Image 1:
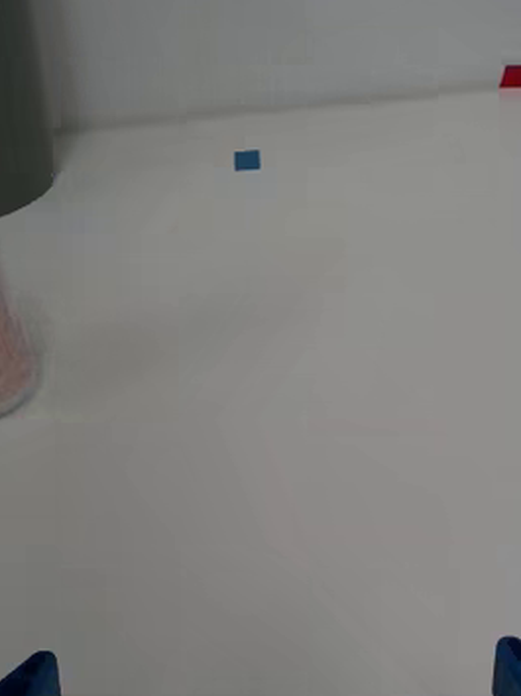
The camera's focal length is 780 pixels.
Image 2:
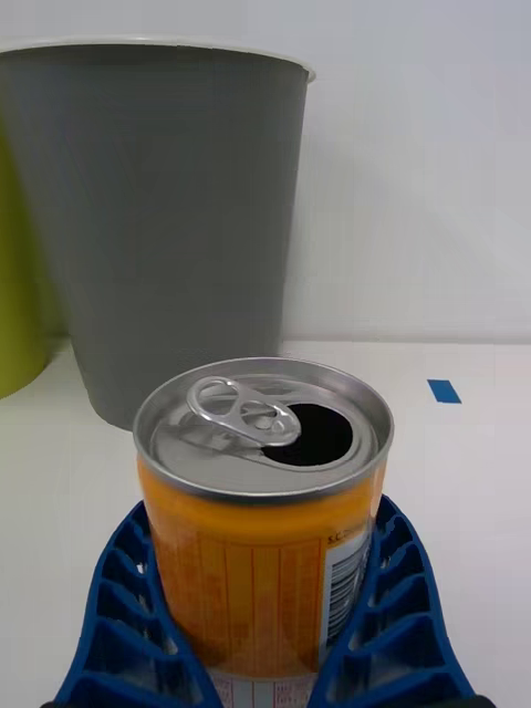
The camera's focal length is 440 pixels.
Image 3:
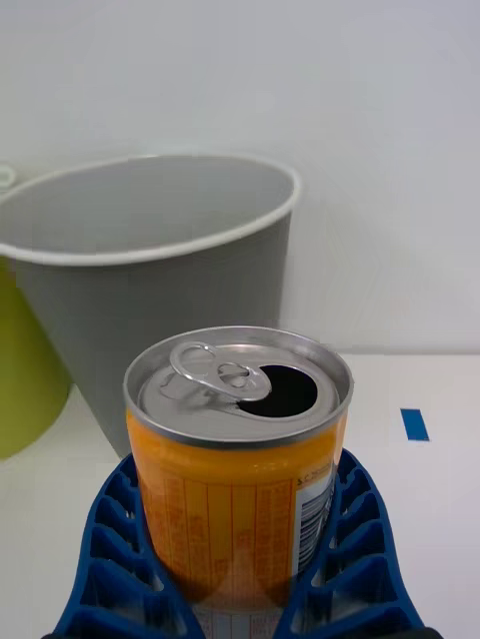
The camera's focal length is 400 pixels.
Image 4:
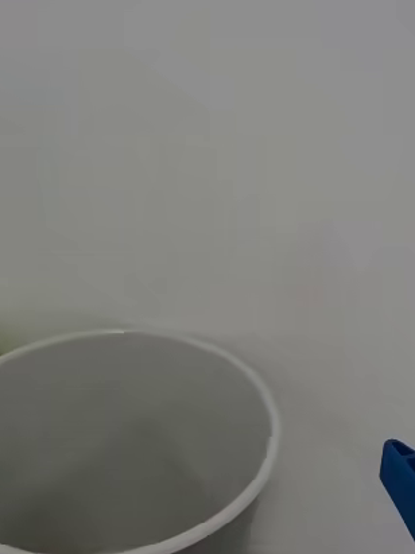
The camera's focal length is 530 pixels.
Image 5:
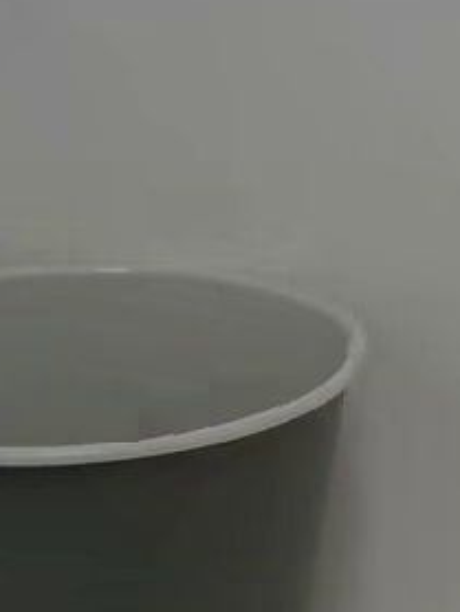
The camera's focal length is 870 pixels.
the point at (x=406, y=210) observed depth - 388 mm.
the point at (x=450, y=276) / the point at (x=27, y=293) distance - 194 mm.
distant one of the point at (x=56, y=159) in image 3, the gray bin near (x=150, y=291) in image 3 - The point at (x=56, y=159) in image 3.
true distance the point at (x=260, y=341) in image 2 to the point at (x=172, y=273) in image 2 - 91 mm.
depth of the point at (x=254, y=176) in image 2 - 248 mm.
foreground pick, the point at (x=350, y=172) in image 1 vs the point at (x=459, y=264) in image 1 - The point at (x=459, y=264) in image 1.
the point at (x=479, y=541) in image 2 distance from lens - 221 mm.
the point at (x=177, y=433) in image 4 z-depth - 403 mm.
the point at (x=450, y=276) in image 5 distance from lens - 390 mm.
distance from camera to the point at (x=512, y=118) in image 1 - 628 mm.
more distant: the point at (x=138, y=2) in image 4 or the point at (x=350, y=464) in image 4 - The point at (x=350, y=464) in image 4.
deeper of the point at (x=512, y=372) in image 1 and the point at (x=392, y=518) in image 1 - The point at (x=512, y=372) in image 1.
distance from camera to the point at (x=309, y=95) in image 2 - 368 mm.
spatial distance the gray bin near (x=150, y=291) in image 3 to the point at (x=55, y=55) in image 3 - 249 mm.
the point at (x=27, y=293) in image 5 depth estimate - 415 mm.
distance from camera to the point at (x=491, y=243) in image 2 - 413 mm.
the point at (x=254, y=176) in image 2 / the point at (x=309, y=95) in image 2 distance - 176 mm.
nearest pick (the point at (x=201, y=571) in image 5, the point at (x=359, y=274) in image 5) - The point at (x=201, y=571) in image 5.
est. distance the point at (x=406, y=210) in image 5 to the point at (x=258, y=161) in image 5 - 69 mm.
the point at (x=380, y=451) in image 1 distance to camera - 308 mm.
